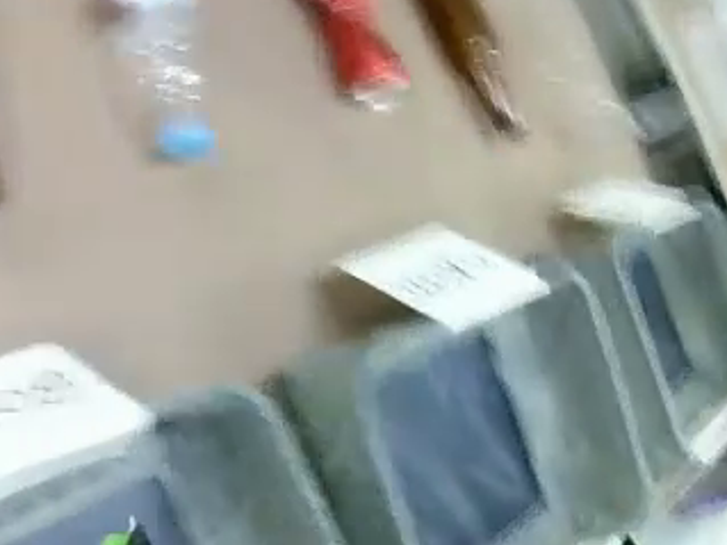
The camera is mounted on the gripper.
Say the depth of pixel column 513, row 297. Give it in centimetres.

58.3 cm

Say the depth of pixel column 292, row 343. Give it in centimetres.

57.9 cm

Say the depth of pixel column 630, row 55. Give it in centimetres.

311.2 cm

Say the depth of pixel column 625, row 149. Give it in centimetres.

103.2 cm

